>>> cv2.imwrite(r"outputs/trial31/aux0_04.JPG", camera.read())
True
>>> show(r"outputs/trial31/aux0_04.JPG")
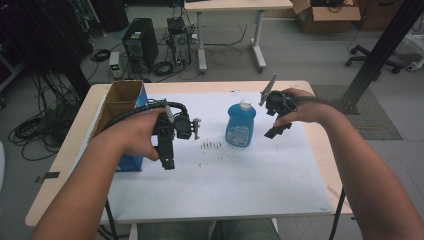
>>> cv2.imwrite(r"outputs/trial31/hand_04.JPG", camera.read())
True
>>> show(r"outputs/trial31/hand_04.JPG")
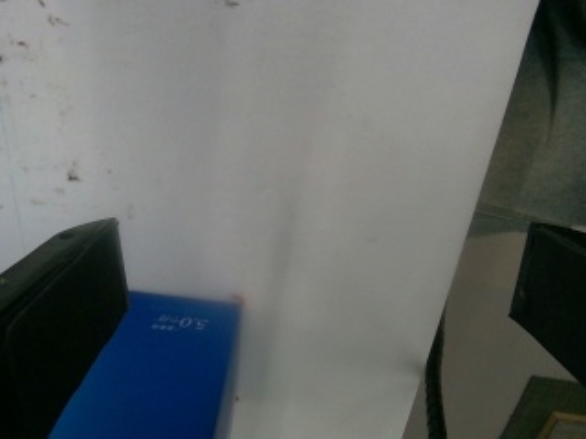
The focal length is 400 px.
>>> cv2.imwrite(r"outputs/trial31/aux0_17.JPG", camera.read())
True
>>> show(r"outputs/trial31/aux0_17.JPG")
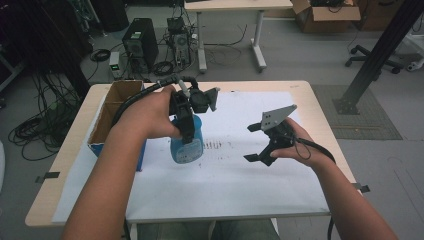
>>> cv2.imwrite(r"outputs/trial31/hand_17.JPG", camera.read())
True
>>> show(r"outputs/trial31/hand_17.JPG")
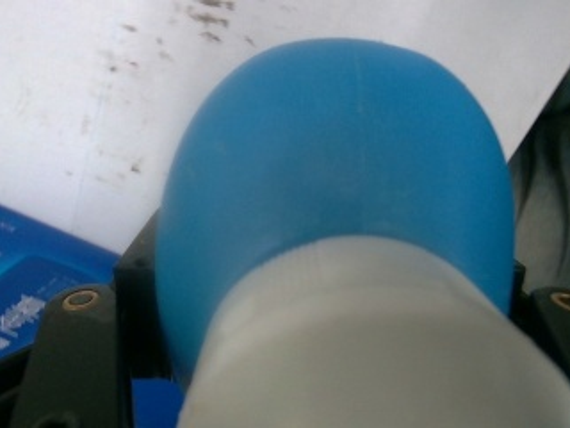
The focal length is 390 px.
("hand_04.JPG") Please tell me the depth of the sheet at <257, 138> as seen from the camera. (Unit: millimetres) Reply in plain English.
The range from the camera to the sheet at <257, 138> is 240 millimetres.
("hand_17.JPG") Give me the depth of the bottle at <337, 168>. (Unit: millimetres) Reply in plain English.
Looking through the camera, the bottle at <337, 168> is about 80 millimetres away.
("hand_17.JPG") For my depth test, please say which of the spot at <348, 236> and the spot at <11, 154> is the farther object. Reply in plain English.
Comparing how far the spot at <348, 236> and the spot at <11, 154> are from the camera, the farther is the spot at <11, 154>.
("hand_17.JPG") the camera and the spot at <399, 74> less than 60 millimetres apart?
No.
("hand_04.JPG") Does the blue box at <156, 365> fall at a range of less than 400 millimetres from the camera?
Yes.
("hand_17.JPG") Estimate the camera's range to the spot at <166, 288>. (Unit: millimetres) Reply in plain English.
Relative to the camera, the spot at <166, 288> sits at a depth of 88 millimetres.
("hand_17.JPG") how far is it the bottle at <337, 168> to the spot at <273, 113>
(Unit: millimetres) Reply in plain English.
The distance of the bottle at <337, 168> from the spot at <273, 113> is about 19 millimetres.
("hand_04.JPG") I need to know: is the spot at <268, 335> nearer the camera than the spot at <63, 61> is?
No.
